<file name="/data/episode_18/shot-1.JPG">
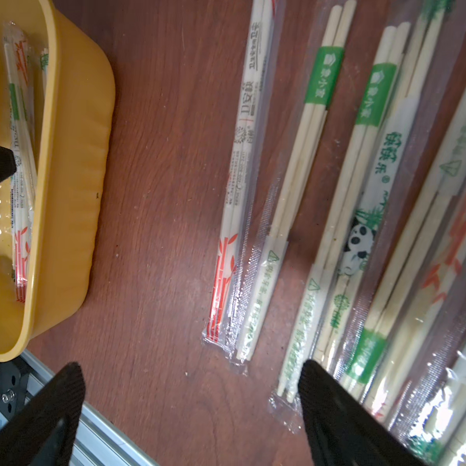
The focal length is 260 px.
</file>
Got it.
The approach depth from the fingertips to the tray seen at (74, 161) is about 11.3 cm.
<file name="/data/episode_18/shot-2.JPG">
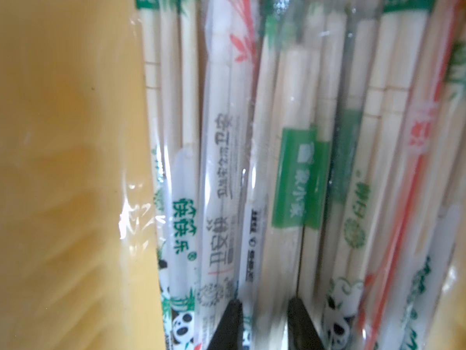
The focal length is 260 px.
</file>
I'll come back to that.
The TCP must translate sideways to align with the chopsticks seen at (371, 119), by 2.6 cm to the right.
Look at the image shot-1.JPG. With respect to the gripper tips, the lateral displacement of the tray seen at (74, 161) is 8.3 cm to the left.
